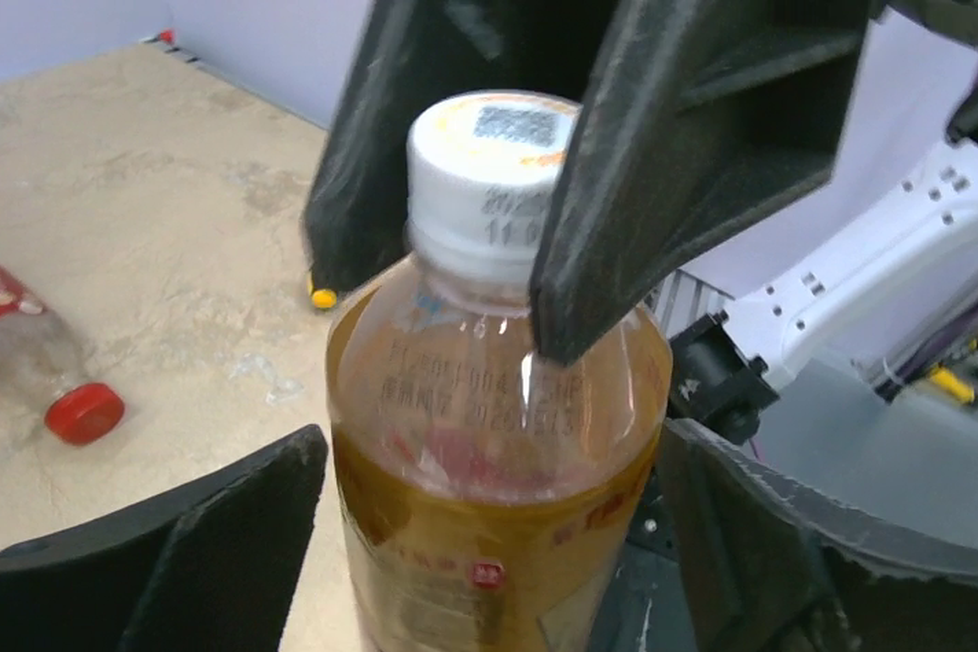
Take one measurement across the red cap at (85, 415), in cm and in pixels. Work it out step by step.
Physical size ≈ 3.5 cm
Opposite edges: (69, 393), (101, 436)
Size in the image = √((101 - 69)² + (436 - 393)²) = 54 px
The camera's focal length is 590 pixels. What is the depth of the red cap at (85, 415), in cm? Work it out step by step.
Depth = focal length · physical size / size in the image = 590 · 3.5 / 54 = 38.2 cm
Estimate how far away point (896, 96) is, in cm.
55.4
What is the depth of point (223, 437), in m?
0.422
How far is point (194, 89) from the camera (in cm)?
70.3
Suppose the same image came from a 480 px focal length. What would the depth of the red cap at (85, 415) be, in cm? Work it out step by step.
Depth = focal length · physical size / size in the image = 480 · 3.5 / 54 = 31.1 cm
